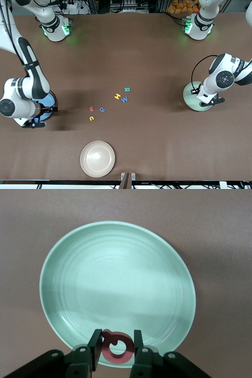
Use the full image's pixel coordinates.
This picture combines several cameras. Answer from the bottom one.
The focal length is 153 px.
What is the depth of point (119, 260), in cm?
19.8
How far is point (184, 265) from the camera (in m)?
0.16
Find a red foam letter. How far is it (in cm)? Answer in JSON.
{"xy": [116, 350], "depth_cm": 23.3}
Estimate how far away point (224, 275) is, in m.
0.19
